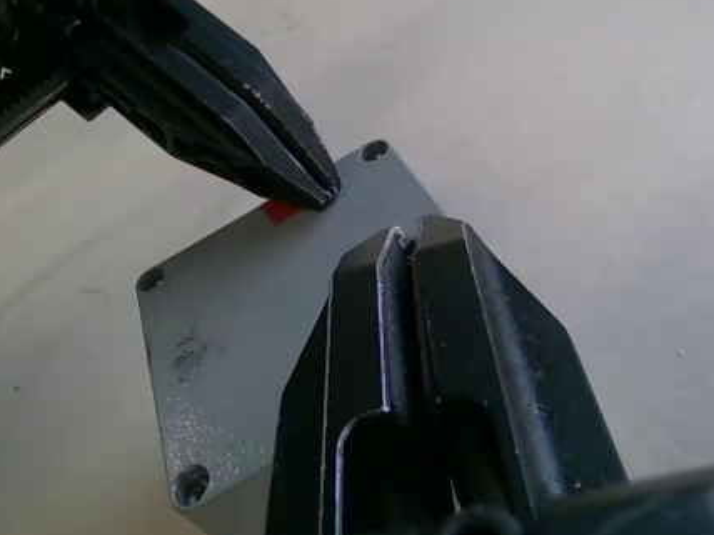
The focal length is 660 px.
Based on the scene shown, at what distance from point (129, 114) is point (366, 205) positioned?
0.065 m

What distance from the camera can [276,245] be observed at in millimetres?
146

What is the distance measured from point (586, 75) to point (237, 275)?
0.576 ft

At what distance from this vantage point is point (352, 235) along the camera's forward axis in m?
0.142

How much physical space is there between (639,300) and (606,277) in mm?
12

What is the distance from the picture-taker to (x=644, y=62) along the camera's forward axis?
0.800 ft

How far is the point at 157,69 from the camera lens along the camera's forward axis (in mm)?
147

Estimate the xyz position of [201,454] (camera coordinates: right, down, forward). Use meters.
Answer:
(-0.028, 0.033, 0.120)

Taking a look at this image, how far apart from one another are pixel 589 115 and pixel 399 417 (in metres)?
0.204

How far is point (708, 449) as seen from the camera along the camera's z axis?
15.6cm

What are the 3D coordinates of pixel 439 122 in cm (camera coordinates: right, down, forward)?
(3.3, -5.7, 25.5)

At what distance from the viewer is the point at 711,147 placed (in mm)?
214

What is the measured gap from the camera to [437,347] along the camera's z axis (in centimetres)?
6.8

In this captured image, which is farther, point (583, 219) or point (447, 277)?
point (583, 219)

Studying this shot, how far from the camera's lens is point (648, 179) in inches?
8.37

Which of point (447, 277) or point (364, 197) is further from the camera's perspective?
point (364, 197)

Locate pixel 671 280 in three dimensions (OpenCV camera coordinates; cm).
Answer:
(9.1, 0.4, 18.7)

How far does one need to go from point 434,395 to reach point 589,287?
0.455 feet

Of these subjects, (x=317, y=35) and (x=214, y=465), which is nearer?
(x=214, y=465)

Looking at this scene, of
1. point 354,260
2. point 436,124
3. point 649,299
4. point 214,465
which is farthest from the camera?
point 436,124

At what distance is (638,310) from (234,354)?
115 mm

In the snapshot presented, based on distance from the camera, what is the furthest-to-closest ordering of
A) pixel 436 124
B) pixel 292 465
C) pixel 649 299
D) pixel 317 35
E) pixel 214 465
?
pixel 317 35 > pixel 436 124 > pixel 649 299 > pixel 214 465 > pixel 292 465

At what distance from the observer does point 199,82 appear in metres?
0.147
